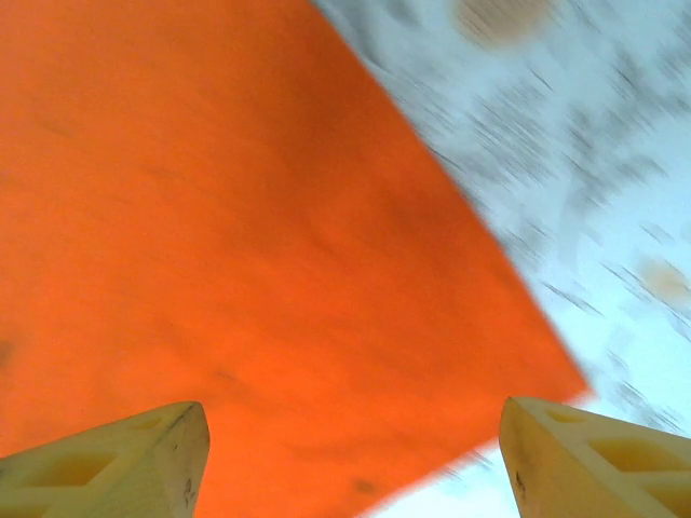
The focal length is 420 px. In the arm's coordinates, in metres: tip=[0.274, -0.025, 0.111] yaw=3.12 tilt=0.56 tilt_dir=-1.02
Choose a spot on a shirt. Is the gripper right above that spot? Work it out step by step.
Shirt: at (270, 269)
Going straight down, the gripper lands at: (422, 344)
Gap right in the picture ≈ -0.073 m
Gap up in the picture ≈ 0.034 m
Picture right, in the arm's axes = (cos(yaw), sin(yaw)) = (cos(3.12), sin(3.12)) = (-1.000, 0.022)
Picture up, in the arm's axes = (-sin(yaw), cos(yaw)) = (-0.022, -1.000)
Move = gap right * picture right + gap up * picture up = -0.073 * (-1.000, 0.022) + 0.034 * (-0.022, -1.000) = (0.072, -0.036) m
New position = tip + move = (0.274, -0.025) + (0.072, -0.036) = (0.346, -0.061) m
Length of the move = sqrt(0.072^2 + (-0.036)^2) = 0.080 m
Lined up (within 0.02 m)? 0.080 >= 0.02, so no
